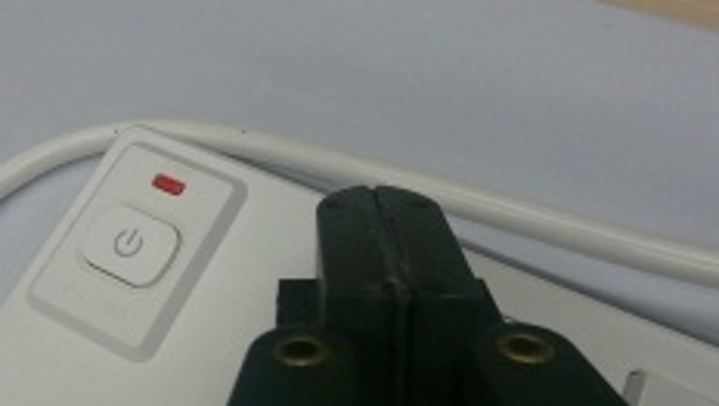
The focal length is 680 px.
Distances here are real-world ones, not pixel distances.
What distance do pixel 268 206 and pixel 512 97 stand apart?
0.07 meters

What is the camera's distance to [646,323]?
112 mm

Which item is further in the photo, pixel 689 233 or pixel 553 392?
pixel 689 233

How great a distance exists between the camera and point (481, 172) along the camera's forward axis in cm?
15.7

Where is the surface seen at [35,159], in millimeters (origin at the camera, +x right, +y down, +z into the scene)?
(-79, -11, 159)

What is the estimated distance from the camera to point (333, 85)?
17.1cm

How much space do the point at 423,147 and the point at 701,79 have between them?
6.8cm

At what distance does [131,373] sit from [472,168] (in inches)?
3.42

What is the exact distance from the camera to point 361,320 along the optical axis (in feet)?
0.25

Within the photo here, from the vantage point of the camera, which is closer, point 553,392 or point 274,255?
point 553,392

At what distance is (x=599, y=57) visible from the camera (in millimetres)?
169

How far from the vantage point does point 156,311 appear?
0.12 meters

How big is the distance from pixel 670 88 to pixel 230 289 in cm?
11.4

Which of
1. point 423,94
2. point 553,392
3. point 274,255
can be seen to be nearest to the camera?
point 553,392

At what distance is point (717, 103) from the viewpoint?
16.1 centimetres

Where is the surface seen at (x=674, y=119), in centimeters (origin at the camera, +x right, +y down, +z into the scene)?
(7.2, -1.9, 16.0)

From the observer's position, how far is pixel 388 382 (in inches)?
3.09

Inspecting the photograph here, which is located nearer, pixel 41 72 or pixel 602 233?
pixel 602 233

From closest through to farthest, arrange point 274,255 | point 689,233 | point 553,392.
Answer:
1. point 553,392
2. point 274,255
3. point 689,233

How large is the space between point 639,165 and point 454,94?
0.148ft

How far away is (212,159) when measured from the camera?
0.434 feet

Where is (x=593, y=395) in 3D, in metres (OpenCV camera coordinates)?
(0.022, 0.018, 0.066)

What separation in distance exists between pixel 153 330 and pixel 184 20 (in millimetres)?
102
